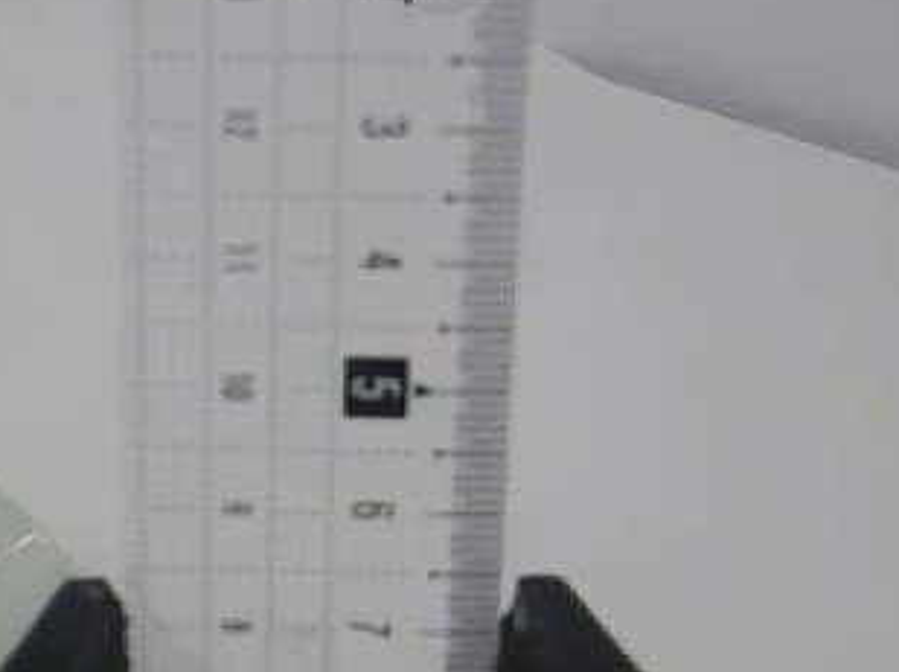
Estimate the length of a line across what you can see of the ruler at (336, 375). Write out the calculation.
Actual span ≈ 2.8 cm
Opposite edges: (132, 368), (507, 381)
Apparent span = sqrt((507 - 132)^2 + (381 - 368)^2) = 375 px
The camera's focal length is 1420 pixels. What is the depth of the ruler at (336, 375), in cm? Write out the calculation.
Distance = focal length * actual span / apparent span = 1420 * 2.8 / 375 = 10.6 cm
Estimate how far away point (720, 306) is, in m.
0.61
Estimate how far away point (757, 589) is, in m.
0.45
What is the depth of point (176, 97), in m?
0.10
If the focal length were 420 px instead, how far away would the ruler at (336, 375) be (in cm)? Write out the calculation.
Distance = focal length * actual span / apparent span = 420 * 2.8 / 375 = 3.1 cm
